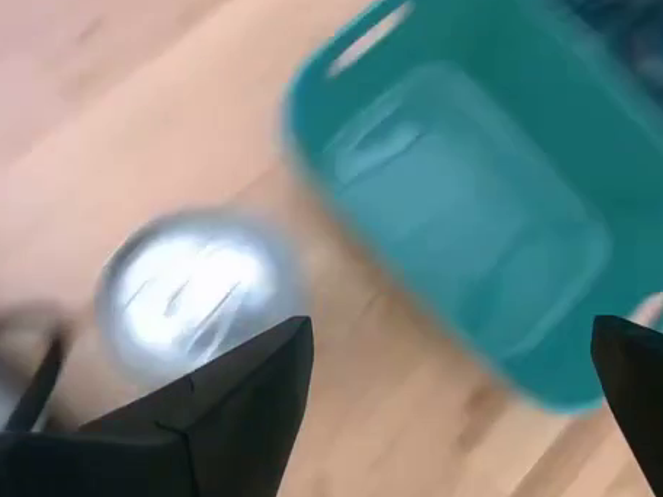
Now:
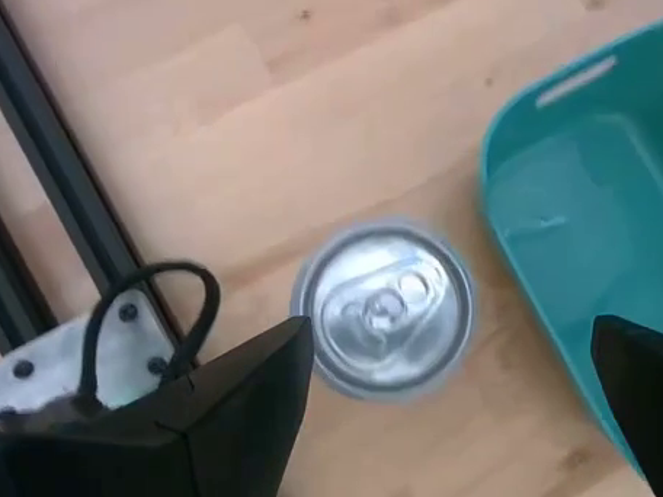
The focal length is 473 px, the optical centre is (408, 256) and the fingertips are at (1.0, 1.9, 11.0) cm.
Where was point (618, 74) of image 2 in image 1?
[414, 24]
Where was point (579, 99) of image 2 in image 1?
[386, 57]
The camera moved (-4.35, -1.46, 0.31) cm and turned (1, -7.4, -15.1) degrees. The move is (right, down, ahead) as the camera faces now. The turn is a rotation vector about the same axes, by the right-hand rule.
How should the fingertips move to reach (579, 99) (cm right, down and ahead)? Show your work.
Match in image 1: (386, 57)
Lens distortion: small
With the camera's turn undone = (386, 57) rotated by (-1, 7.4, 15.1) degrees = (498, 74)
Parallax in x = 498 − 579 = -81 px
Pixels from centre = 498 − 408 = 90 px
Depth = (focal length × move right − pixels from centre × move ahead) / parallax = (473 × (-4.35) − 90 × 0.31) / (-81) = (-2057.55 − 27.9) / (-81) = -2085.45 / (-81) = 25.7 cm
Right of the camera = (x − centre x) × depth / focal length = (579 − 408) × 25.7 / 473 = 9.3 cm
Down from the camera = (y − centre y) × depth / focal length = (99 − 256) × 25.7 / 473 = -8.5 cm
Offset = (right, down, depth) − fingertips = (9.3, -8.5, 25.7) − (1.0, 1.9, 11.0) = (8.3, -10.4, 14.7) cm
Is that point where the fingertips would close? no
